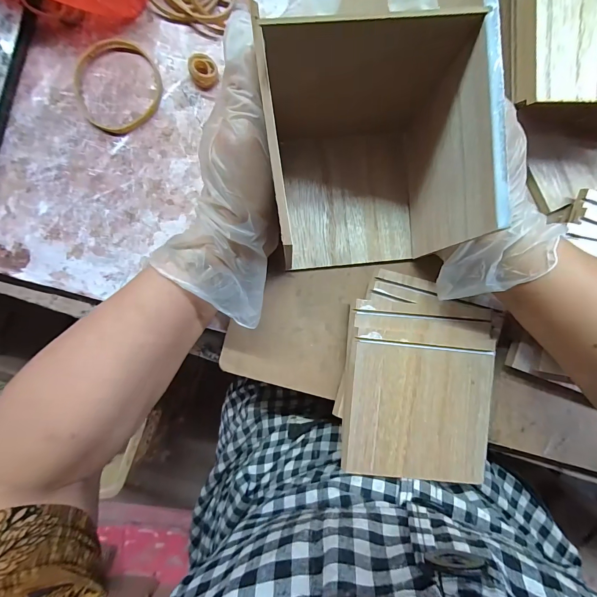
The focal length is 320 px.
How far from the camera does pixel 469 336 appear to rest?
0.241 meters

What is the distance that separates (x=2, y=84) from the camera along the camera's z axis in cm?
23.9

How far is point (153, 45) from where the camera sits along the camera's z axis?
24.5cm

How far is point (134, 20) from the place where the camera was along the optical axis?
250mm

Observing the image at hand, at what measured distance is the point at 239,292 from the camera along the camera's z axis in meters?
0.203

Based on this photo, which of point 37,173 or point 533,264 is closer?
point 533,264

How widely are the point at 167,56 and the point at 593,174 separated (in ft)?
1.122

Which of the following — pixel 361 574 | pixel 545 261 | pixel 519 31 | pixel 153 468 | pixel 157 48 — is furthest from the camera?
pixel 153 468

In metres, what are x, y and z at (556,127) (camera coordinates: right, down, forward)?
(0.196, -0.130, 0.242)

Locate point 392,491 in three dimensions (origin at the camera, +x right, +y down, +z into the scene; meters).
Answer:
(0.069, 0.142, 0.235)

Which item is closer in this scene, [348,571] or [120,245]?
[348,571]

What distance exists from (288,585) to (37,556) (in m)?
0.121

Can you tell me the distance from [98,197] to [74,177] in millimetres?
25

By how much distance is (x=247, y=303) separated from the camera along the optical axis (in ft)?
0.679

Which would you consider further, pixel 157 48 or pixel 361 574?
pixel 157 48

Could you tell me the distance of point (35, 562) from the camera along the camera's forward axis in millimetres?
151

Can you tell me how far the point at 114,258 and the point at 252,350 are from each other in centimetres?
13.2

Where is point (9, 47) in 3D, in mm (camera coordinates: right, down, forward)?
(-216, -187, 239)

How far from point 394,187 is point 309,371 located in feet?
0.520

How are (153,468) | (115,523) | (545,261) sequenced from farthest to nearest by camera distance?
(153,468), (115,523), (545,261)

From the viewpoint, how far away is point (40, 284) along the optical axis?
0.257 metres

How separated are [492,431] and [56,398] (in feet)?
0.998

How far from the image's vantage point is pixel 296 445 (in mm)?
309
